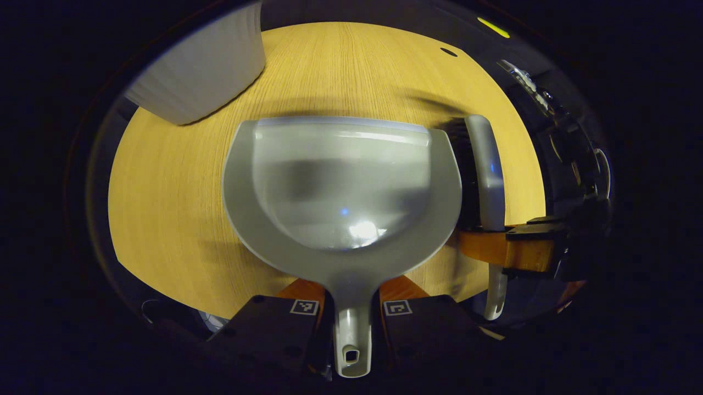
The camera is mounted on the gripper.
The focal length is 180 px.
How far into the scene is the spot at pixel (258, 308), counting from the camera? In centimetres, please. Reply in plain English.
Roughly 6.1 centimeters from the viewpoint.
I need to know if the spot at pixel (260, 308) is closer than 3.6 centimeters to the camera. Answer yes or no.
no
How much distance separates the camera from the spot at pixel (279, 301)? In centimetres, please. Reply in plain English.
Looks like 7.1 centimeters.
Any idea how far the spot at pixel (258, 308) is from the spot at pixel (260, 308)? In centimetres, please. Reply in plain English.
They're about 0.1 centimeters apart.
